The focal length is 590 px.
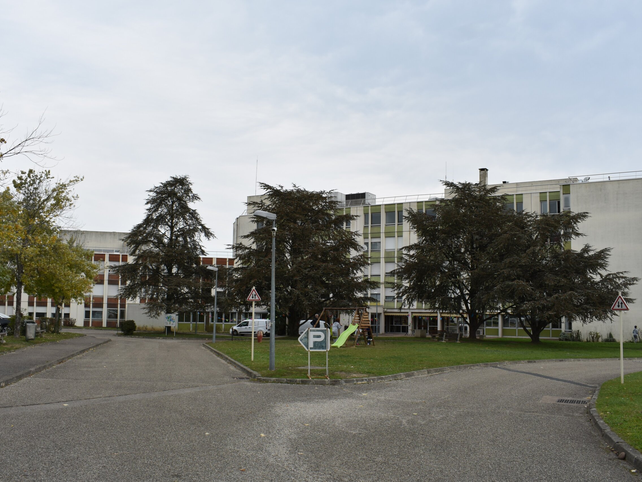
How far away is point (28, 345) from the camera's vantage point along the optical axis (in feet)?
91.9

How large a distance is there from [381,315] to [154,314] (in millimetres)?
26743

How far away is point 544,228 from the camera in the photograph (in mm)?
42692

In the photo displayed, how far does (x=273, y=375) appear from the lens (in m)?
17.2

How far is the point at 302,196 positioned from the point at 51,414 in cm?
3879

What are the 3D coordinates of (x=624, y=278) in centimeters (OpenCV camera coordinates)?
(2219, 271, 4245)

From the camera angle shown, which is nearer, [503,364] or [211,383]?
[211,383]

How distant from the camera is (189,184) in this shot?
184 ft

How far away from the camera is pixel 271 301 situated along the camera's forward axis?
19.9m

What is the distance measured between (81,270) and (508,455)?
36660 mm

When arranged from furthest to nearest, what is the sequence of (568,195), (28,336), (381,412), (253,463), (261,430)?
(568,195), (28,336), (381,412), (261,430), (253,463)

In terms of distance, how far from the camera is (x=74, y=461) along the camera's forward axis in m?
6.93

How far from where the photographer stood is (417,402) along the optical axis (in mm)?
12688

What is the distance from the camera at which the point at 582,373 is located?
2061cm

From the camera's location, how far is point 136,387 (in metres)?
14.2

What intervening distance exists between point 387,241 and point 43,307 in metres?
47.2

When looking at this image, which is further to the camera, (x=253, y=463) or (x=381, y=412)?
(x=381, y=412)

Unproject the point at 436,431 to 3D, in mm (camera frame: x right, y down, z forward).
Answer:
(1846, 3051, 9355)

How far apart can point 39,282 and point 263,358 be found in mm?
19175

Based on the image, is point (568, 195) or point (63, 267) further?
point (568, 195)

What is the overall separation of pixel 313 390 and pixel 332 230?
3382 centimetres

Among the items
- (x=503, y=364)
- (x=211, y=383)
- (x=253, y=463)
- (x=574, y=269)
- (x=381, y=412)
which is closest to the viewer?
(x=253, y=463)

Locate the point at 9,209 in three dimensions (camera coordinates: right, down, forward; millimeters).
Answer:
(-9675, -968, 18353)
